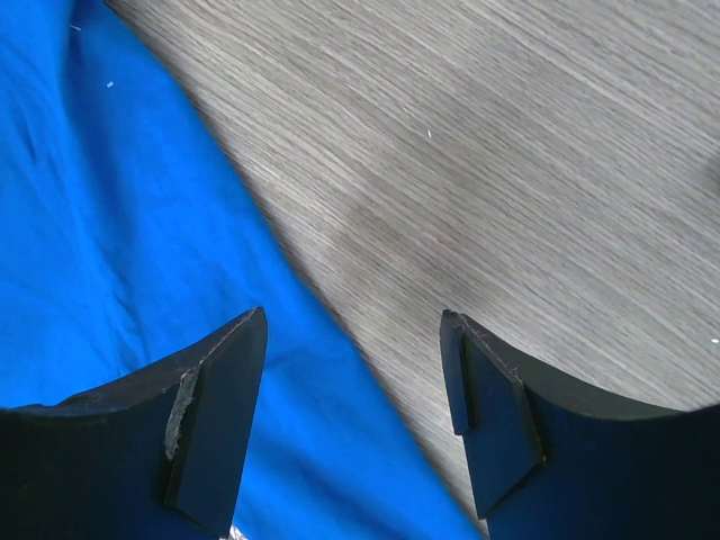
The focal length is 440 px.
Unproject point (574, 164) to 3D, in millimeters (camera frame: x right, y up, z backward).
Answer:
(92, 45, -190)

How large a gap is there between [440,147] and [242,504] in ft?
0.67

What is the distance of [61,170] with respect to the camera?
224mm

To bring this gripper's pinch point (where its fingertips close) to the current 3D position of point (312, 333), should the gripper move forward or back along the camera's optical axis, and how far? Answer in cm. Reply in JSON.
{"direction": "forward", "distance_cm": 6.3}

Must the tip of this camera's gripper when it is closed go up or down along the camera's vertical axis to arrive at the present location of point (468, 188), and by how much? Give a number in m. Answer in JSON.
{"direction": "up", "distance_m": 0.054}

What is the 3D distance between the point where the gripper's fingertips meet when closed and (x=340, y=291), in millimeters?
66

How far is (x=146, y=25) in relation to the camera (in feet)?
0.70

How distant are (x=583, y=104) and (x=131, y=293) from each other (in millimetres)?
232

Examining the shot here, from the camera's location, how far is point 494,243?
0.20 metres

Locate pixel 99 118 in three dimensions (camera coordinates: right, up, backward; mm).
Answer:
(-130, 75, -216)

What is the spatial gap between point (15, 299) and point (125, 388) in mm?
217

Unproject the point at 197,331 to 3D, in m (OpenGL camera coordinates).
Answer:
(-0.083, -0.031, -0.223)

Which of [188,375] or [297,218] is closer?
[188,375]

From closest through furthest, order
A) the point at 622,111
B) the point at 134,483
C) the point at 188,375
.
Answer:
the point at 134,483 → the point at 188,375 → the point at 622,111

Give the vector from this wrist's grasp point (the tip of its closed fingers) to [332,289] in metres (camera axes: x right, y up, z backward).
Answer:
(-0.011, 0.008, -0.065)

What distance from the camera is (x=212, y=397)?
9.6 cm

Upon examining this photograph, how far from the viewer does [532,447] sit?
0.246ft

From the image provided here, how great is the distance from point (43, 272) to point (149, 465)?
217 mm

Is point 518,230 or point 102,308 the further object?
point 102,308

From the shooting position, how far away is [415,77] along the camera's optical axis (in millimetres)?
195

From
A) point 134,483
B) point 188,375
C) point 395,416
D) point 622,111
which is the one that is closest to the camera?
point 134,483

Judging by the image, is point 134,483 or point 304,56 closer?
point 134,483

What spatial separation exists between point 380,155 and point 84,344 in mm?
186

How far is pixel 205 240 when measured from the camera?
21.5 cm

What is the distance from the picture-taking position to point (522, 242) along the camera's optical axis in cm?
19.8

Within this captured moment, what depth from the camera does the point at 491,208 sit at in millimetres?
198
